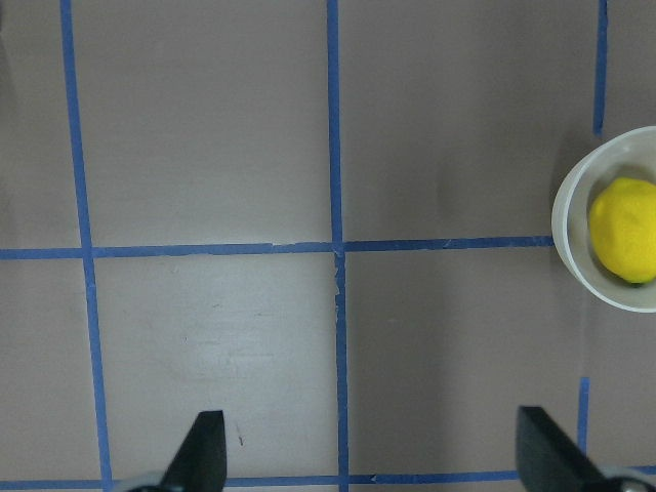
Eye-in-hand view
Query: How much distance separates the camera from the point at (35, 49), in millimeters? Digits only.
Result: 428
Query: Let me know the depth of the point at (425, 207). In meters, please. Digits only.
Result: 0.447
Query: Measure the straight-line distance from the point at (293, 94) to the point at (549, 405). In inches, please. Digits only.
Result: 15.4
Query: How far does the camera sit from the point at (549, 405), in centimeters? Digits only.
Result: 47.3
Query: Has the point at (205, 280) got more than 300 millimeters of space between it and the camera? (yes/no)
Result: yes
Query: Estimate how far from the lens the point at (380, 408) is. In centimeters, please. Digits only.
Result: 47.3
